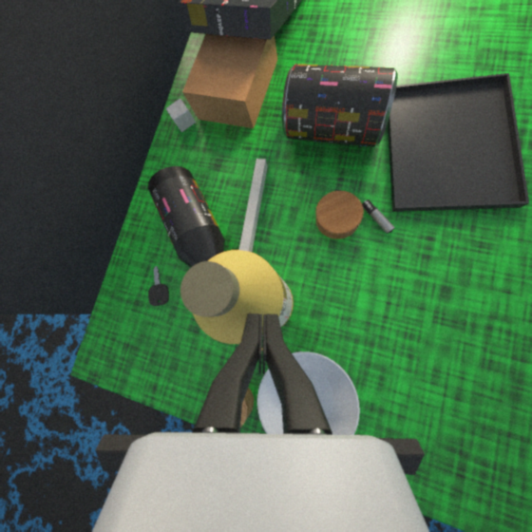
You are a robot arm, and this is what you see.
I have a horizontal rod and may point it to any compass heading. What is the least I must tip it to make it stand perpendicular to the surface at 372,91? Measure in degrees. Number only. 72
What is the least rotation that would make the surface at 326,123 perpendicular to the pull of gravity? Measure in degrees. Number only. 67
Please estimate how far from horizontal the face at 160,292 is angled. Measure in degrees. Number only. 0
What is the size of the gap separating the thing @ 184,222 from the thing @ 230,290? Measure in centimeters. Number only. 1.0
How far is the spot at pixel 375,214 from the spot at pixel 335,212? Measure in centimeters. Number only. 4.6
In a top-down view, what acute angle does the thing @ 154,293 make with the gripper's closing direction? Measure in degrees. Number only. 79
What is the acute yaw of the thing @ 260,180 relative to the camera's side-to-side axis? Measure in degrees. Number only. 80
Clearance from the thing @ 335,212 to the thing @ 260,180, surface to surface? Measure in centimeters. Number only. 7.0
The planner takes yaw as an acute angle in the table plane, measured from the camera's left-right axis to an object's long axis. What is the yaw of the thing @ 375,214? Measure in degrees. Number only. 55
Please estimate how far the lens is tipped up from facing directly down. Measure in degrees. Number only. 14
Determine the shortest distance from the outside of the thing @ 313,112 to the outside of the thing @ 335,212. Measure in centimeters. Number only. 5.5
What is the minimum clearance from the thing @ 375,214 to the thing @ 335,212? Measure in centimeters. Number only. 0.4
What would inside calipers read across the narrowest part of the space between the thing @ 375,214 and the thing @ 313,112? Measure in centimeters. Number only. 5.8
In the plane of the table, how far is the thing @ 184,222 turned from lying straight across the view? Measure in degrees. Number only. 62
